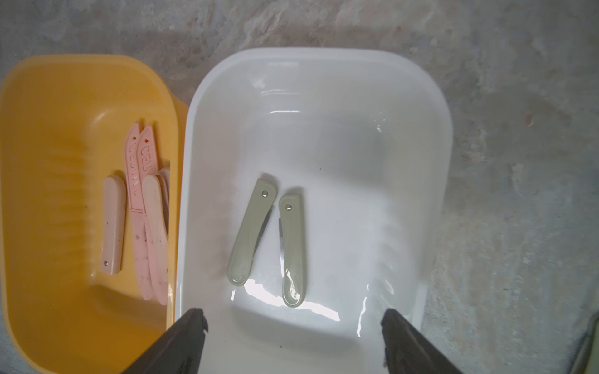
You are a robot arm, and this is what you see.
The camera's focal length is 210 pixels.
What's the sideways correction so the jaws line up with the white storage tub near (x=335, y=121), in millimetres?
My estimate is 38 millimetres to the right.
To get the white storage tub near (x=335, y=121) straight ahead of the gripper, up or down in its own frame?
You'd move up.
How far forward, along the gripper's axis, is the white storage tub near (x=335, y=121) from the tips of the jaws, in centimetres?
Approximately 13.5 centimetres.
